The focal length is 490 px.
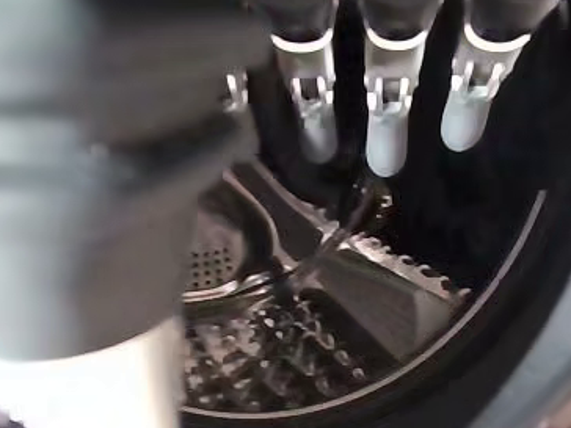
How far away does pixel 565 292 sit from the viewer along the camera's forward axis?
301mm

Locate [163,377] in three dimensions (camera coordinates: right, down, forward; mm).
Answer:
(-19, 26, 78)

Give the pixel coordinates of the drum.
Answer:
(300,331)

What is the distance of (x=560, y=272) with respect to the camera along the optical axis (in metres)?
0.309

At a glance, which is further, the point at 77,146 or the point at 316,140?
the point at 316,140

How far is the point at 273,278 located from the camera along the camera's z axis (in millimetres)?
717

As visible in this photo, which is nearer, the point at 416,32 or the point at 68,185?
the point at 68,185

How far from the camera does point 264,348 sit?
56.3 centimetres

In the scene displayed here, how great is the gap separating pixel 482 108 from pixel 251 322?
0.509 m

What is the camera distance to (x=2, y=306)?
0.063m

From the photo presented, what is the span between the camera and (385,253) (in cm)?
61.1

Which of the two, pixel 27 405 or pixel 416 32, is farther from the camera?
pixel 416 32

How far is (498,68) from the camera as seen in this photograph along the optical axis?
0.133m

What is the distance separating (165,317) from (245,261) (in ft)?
2.090

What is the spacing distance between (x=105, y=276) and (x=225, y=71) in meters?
0.030

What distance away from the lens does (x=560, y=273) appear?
0.309m

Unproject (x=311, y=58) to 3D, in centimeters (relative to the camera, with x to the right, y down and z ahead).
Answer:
(0.7, -4.2, 14.2)
